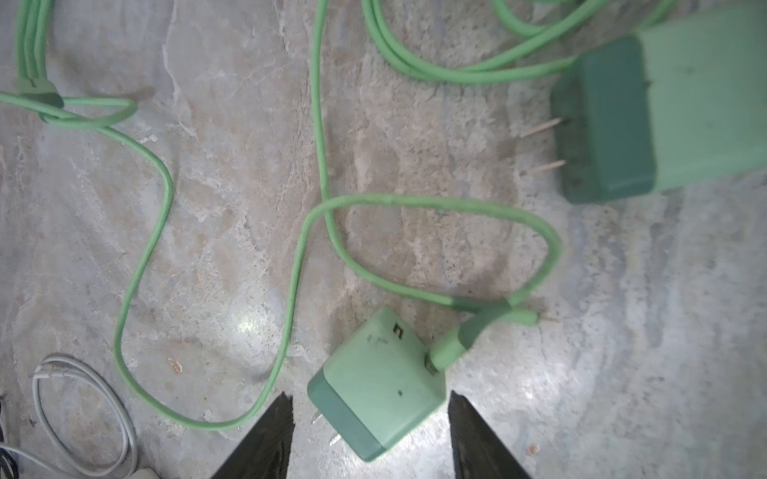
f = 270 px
**Question:** With pixel x growing to the right, is the x of the plug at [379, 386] minus the x of the green charger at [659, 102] positive or negative?
**Answer:** negative

**Question:** Which is safer from a crop that removes the bottom part of the photo, the plug or the green charger?
**Answer:** the green charger

**Question:** Is the plug the wrong answer to 'which is more to the left in this image, the plug or the green charger?'
**Answer:** no

**Question:** If the robot must leave behind whichever item appears nearer the bottom of the photo, which of the plug or the green charger does it take?
**Answer:** the green charger

